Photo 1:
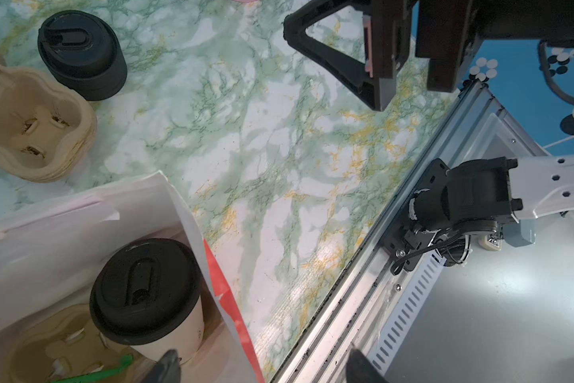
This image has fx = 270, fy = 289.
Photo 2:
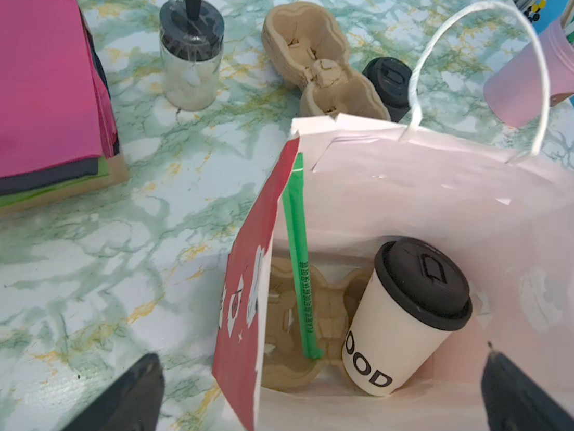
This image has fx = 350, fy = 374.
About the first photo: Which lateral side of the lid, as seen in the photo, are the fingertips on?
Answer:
right
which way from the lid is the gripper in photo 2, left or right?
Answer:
left
